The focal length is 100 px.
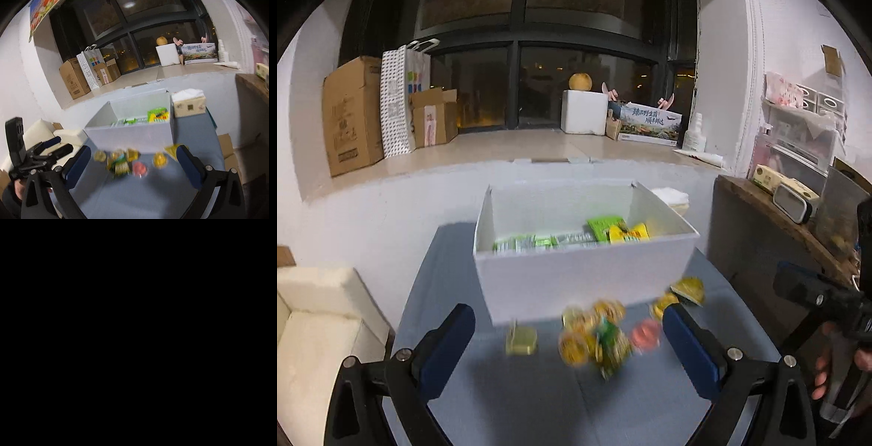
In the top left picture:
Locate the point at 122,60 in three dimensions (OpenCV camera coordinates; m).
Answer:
(-0.104, -0.606, 0.994)

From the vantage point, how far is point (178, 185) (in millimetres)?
191

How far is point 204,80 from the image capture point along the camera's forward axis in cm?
40.2

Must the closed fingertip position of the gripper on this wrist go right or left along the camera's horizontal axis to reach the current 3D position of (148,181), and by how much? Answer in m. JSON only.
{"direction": "right", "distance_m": 0.040}

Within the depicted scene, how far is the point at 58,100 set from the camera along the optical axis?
0.823 m

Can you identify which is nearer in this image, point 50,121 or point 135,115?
point 135,115

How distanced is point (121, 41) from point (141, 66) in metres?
0.344

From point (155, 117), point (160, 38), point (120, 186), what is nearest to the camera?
point (120, 186)

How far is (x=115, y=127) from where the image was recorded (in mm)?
272

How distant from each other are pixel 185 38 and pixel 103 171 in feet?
3.832

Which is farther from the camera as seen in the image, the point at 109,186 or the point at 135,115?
the point at 135,115

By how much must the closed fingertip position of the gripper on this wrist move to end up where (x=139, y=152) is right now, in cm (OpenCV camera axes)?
(2.2, 7.7, 18.5)

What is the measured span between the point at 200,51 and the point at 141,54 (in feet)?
1.908

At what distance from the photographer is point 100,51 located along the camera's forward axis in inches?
38.01

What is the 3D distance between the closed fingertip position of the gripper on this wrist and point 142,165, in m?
0.154

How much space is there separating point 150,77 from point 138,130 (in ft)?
1.411

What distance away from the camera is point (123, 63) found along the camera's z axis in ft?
3.337

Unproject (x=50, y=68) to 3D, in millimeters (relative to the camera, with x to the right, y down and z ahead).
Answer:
(-829, -486, 702)

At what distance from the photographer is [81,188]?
0.835 feet

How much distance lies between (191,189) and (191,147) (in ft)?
0.422

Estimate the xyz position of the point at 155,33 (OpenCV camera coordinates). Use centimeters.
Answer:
(22.2, -79.3, 74.2)

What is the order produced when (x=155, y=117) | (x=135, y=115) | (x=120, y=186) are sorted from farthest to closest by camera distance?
(x=135, y=115), (x=155, y=117), (x=120, y=186)

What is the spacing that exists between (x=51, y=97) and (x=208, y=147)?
121.7cm

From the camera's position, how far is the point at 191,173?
2.71 inches

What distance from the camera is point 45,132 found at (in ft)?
3.108

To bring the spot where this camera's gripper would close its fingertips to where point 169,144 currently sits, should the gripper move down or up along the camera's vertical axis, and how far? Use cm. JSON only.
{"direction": "down", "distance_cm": 4.0}

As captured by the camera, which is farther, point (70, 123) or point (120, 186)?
point (70, 123)
